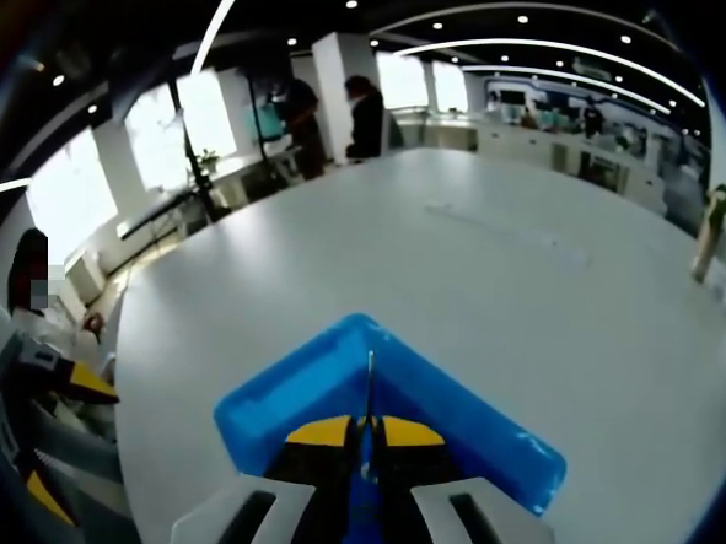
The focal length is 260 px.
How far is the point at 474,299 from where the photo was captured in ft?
0.82

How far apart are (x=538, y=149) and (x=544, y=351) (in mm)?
2331

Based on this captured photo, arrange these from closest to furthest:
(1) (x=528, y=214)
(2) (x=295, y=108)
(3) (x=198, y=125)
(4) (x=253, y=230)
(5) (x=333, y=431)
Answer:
(5) (x=333, y=431) < (1) (x=528, y=214) < (4) (x=253, y=230) < (2) (x=295, y=108) < (3) (x=198, y=125)

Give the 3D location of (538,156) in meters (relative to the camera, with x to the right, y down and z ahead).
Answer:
(1.515, -1.034, 1.725)

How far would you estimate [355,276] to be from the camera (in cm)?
31.1

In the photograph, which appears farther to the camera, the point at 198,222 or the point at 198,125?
the point at 198,125

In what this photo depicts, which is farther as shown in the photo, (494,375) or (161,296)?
(161,296)

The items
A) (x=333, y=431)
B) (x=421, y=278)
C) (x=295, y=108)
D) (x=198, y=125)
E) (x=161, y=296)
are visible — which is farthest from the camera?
(x=198, y=125)

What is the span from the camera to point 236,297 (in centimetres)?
31.5

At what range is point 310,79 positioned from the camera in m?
3.46

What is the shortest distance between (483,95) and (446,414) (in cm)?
679.2

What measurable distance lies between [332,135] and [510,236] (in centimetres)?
413.6

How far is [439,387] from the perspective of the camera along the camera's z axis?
0.435ft

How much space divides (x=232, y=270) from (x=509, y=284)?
15.31 inches

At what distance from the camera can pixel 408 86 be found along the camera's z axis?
401.5 cm

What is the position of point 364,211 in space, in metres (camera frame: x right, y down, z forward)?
(0.002, -0.112, 0.478)

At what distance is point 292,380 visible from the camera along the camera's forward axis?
6.24 inches

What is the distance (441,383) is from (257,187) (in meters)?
2.67

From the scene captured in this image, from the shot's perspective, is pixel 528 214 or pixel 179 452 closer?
pixel 179 452

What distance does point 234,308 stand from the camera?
296 mm

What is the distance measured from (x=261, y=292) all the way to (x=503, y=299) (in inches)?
11.24

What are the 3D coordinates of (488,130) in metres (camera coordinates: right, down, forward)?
(1.162, -1.345, 1.979)

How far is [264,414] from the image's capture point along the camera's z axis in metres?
0.15
